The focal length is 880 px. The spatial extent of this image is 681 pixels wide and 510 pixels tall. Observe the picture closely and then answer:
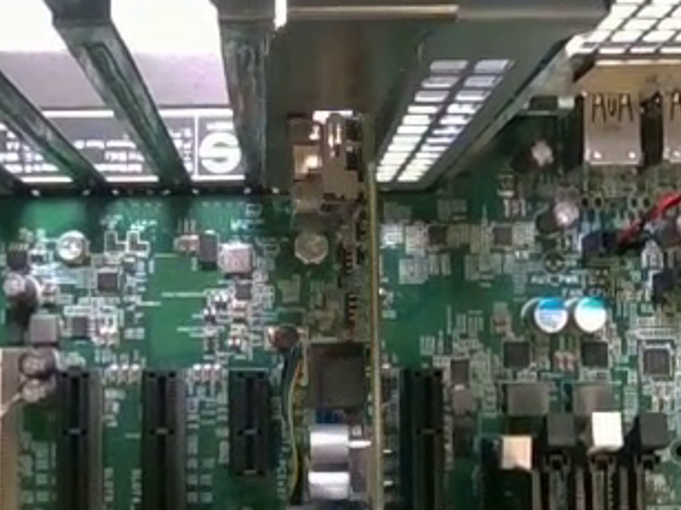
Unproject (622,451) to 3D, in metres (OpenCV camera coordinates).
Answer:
(0.063, 0.045, 0.203)

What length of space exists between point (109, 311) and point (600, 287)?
4.73 inches

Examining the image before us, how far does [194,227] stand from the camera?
215 mm

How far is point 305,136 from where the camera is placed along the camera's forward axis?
16.2 cm

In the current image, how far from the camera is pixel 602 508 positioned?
20.9cm

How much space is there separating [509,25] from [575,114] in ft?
0.336

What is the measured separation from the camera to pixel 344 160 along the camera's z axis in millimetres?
172

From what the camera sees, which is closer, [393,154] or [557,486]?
[393,154]

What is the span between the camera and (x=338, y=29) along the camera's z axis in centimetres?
11.2

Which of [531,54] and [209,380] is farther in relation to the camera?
[209,380]

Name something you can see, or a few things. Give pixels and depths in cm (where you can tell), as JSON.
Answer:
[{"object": "green motherboard", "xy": [169, 289], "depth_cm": 21.3}, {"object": "gpu", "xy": [327, 491]}]

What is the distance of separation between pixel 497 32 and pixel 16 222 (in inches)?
5.57

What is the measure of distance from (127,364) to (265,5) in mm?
124

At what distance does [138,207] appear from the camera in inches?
8.46

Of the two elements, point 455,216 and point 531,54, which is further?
point 455,216

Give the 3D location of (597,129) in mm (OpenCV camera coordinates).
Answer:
(58, -28, 207)

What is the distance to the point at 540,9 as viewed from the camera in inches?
4.35

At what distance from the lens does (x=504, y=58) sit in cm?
12.5
